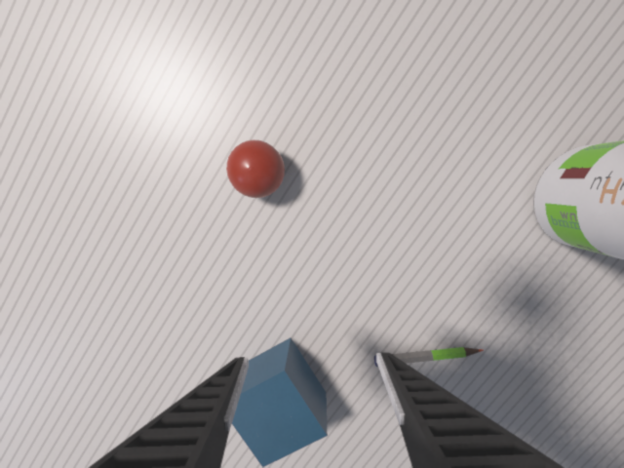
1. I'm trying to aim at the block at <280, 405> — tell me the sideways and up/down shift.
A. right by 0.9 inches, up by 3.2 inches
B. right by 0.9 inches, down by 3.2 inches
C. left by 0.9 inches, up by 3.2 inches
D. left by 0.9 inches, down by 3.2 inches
D.
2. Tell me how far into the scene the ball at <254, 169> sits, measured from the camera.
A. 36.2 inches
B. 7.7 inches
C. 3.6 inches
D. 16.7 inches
B.
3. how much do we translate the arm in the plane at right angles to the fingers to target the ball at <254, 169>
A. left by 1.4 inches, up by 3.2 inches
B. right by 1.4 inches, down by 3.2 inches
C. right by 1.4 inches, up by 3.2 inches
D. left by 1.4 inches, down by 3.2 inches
A.
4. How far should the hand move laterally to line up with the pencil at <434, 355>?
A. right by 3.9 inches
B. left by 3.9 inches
A.
